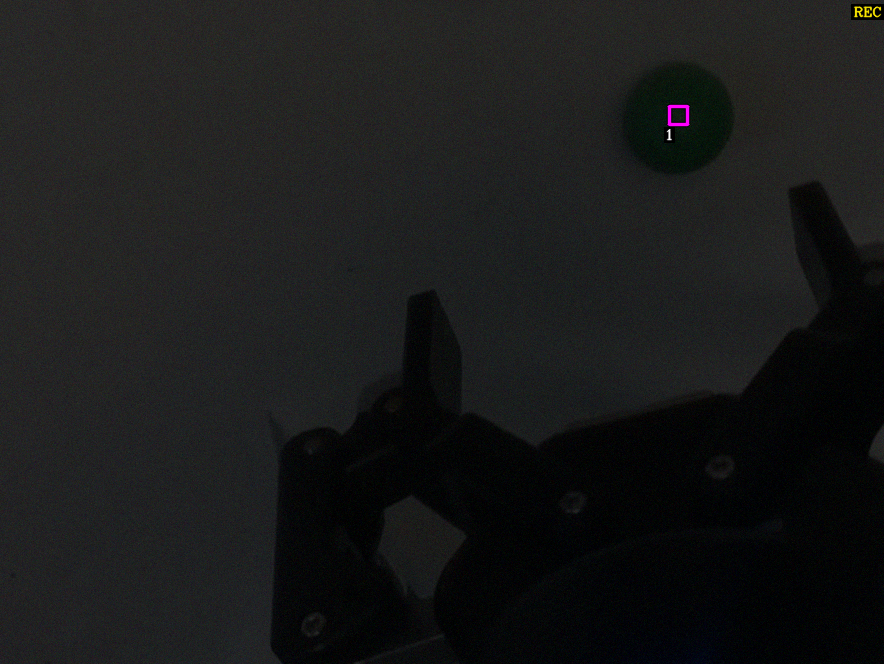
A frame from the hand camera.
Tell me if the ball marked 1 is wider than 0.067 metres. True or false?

False

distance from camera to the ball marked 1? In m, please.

Roughly 0.398 metres

